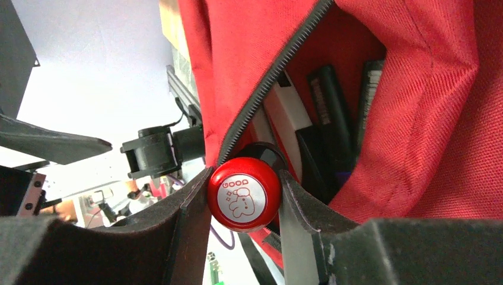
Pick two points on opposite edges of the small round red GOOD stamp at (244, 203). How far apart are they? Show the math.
True size ≈ 3.5 cm
Edge pixels: (244, 157), (244, 232)
Size in pixels = 232 − 157 = 75 px
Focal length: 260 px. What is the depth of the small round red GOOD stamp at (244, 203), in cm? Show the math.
Distance = focal length × true size / size in pixels = 260 × 3.5 / 75 = 12.1 cm
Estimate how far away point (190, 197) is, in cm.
9.7
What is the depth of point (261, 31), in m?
0.144
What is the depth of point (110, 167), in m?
0.447
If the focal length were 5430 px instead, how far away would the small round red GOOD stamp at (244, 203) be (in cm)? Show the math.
Distance = focal length × true size / size in pixels = 5430 × 3.5 / 75 = 253.4 cm
